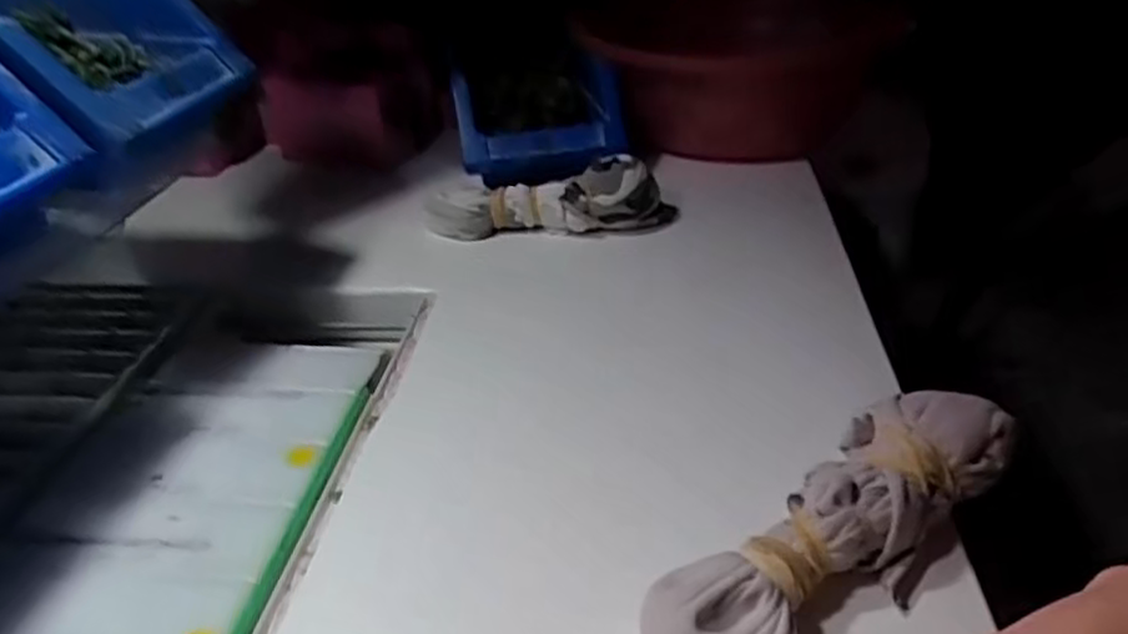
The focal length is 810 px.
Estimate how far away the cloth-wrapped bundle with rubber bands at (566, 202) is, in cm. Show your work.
Edges: (427, 225), (676, 207)
True span ≈ 16.9 cm
Span in the image = √((676 − 427)² + (225 − 207)²) = 250 px
Depth = focal length × true span ÷ span in the image = 810 × 16.9 ÷ 250 = 54.8 cm
